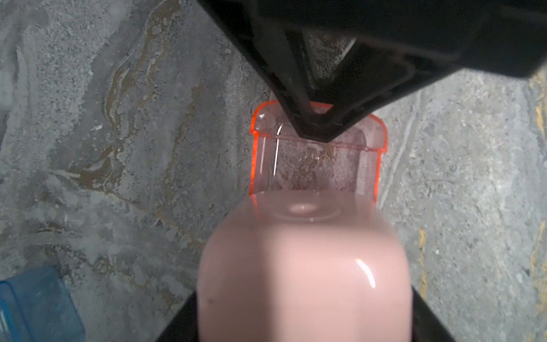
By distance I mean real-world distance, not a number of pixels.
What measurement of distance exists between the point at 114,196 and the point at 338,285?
15.0 centimetres

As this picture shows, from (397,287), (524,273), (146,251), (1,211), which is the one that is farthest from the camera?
(1,211)

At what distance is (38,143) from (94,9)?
8.3 centimetres

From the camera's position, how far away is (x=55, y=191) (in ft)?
0.610

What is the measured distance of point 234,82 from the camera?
14.9cm

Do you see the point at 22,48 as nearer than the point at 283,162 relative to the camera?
No

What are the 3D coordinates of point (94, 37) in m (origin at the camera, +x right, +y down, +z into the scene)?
(-0.103, -0.073, 0.169)

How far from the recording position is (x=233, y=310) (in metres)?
0.073

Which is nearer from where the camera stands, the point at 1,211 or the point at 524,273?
the point at 524,273

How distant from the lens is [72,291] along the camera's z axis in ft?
0.622

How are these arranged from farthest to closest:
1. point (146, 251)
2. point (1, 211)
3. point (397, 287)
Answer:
point (1, 211)
point (146, 251)
point (397, 287)

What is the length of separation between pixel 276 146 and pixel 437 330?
98 mm

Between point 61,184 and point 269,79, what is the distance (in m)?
0.156

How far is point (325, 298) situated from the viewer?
6.9 cm

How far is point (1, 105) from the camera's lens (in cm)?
19.1

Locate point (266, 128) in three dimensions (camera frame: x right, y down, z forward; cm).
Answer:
(-0.3, -2.2, 14.7)

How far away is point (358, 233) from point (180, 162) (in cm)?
11.8

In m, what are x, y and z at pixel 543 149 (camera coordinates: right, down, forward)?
(0.123, -0.009, 0.114)

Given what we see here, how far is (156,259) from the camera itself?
0.564 ft

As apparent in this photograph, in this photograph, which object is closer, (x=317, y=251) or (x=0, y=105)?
(x=317, y=251)

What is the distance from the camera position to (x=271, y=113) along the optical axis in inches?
5.73

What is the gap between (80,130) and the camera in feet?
0.582

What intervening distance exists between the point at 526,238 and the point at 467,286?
0.110ft
